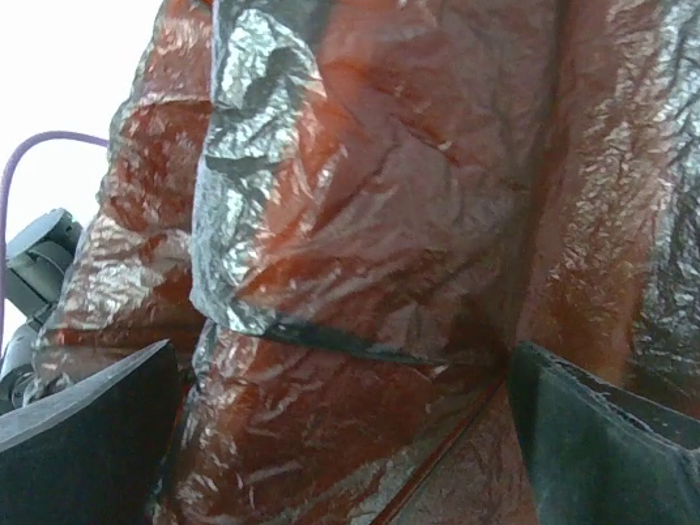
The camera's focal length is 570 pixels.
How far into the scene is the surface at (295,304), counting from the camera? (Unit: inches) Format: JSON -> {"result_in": 4.3}
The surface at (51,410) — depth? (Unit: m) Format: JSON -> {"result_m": 0.096}
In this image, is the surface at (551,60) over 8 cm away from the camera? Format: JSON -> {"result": true}
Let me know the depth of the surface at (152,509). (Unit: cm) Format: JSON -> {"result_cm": 11.6}
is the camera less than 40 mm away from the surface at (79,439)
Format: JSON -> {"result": false}
